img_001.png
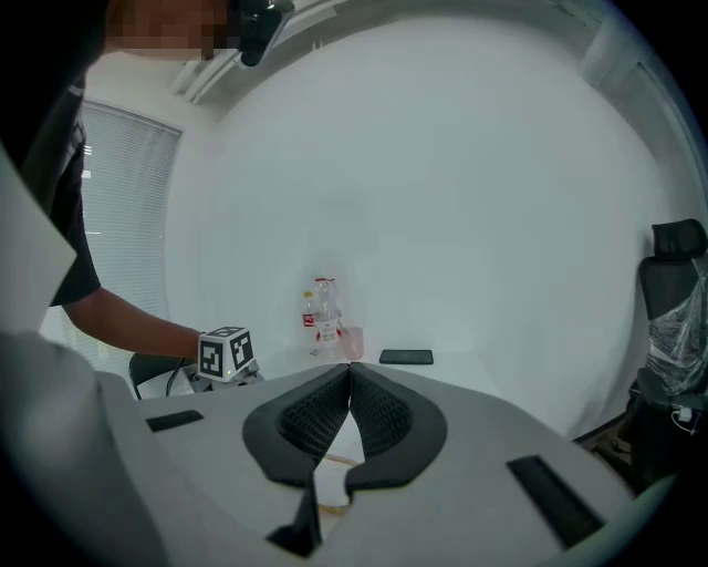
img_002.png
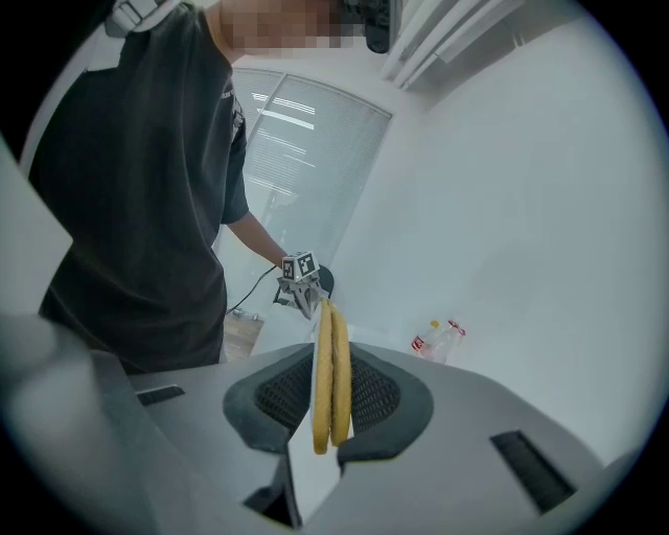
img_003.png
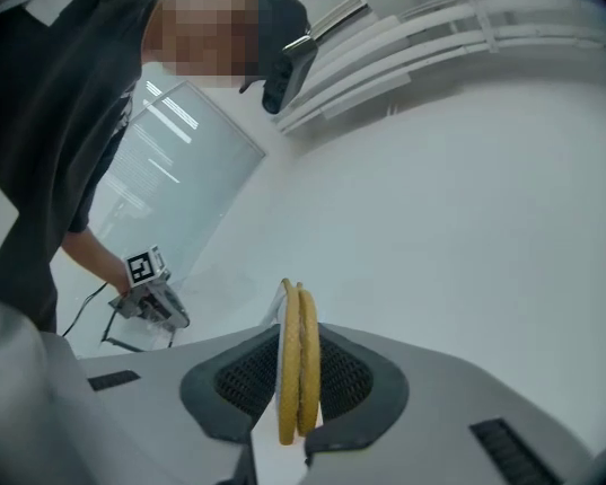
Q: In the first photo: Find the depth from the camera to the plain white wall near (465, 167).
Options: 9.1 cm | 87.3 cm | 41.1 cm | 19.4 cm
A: 41.1 cm
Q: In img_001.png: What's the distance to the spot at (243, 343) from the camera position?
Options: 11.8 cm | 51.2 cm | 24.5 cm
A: 24.5 cm
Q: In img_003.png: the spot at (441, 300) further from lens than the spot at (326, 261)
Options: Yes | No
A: No
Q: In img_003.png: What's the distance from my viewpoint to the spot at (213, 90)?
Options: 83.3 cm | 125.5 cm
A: 125.5 cm
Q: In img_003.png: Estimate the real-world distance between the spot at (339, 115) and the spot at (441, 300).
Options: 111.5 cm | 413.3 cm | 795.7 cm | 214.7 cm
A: 214.7 cm
